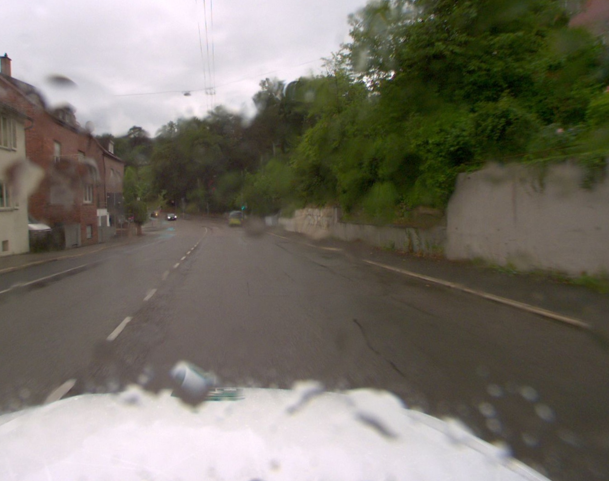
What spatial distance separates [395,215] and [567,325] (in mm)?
12829

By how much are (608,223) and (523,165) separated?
8.45 ft

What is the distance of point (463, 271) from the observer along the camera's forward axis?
41.3ft

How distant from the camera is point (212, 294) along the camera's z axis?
350 inches

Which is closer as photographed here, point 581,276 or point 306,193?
point 581,276

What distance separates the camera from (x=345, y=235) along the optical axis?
2658 cm

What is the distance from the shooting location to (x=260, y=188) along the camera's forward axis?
62.4 metres

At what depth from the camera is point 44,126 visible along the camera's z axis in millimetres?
24363

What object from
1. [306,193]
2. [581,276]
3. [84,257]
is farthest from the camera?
[306,193]

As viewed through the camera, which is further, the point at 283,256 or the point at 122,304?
the point at 283,256

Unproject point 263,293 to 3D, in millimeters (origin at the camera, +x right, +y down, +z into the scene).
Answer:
(-936, 1088, 9302)

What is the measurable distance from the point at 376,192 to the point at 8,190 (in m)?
17.1

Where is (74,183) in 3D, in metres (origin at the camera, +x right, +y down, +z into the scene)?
(-14.29, -3.50, 25.12)

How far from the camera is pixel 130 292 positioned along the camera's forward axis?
8860mm

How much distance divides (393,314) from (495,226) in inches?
264

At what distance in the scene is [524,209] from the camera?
12.1 meters

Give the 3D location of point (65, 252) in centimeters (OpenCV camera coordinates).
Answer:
(-1215, 66, 2055)

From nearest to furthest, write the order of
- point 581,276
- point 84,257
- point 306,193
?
point 581,276, point 84,257, point 306,193

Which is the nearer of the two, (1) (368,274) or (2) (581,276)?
(2) (581,276)

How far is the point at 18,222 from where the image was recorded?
59.8 ft

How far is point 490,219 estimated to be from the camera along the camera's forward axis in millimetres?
13411

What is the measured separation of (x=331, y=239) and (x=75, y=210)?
53.3ft

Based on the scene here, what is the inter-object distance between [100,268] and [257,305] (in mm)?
7866
